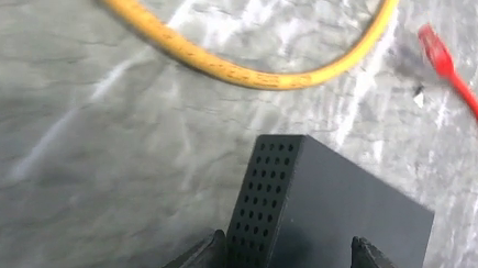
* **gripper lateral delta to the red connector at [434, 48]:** right: 7.9 centimeters
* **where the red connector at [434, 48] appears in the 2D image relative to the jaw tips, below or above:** above
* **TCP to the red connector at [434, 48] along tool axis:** 13.7 centimeters
